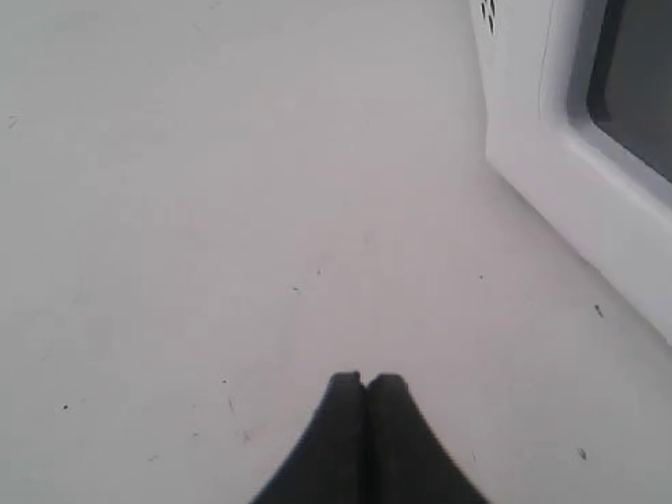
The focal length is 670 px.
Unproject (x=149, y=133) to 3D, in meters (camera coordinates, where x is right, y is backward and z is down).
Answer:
(-0.122, -0.444, -0.078)

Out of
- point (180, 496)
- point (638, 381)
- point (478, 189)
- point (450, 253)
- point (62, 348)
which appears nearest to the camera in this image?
point (180, 496)

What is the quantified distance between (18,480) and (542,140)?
261 mm

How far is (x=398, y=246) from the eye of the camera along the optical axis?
35.1cm

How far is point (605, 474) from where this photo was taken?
0.816ft

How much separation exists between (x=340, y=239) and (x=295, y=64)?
0.201 metres

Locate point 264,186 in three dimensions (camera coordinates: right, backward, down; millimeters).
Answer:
(-42, -396, -39)

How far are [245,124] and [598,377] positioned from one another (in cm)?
27.4

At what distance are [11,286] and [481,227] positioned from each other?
24.2 centimetres

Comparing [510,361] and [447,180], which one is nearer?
[510,361]

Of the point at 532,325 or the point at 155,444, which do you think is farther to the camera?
the point at 532,325

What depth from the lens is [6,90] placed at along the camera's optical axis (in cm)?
49.5

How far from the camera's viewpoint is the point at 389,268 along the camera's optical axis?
33.9 cm

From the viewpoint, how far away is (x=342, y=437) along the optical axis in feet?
0.302

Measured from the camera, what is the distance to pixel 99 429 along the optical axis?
0.277 meters

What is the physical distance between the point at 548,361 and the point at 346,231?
127 millimetres

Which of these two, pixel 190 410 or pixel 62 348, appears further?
pixel 62 348

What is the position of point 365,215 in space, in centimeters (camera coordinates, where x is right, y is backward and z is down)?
(1.6, -37.1, -2.0)

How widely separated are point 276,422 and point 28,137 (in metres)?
0.286

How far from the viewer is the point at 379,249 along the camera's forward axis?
350mm

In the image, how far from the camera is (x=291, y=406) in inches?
11.01

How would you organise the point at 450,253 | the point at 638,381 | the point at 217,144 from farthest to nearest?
the point at 217,144, the point at 450,253, the point at 638,381

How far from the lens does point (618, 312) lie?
1.013ft
